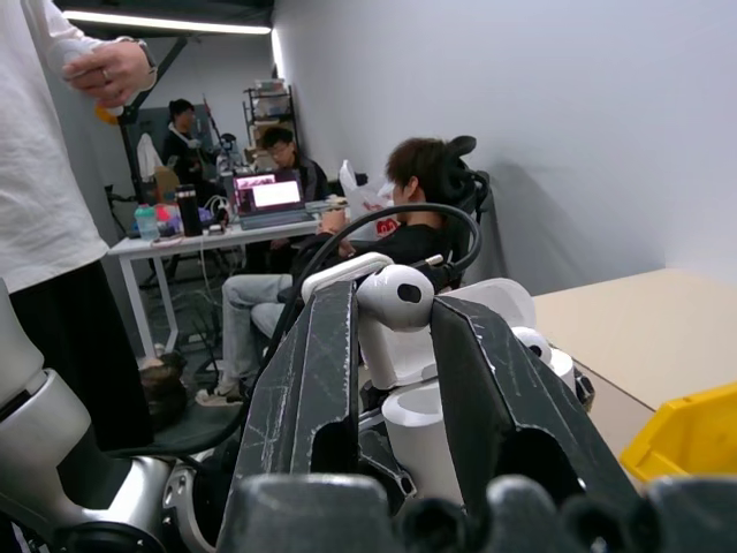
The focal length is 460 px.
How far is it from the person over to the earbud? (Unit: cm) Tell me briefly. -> Straight-line distance, the person to the earbud: 89.2 cm.
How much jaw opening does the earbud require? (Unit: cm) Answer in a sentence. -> The breadth of the earbud is about 1.6 cm.
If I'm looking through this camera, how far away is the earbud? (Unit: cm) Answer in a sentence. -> Seen from the camera, the earbud lies at a depth of 9.9 cm.
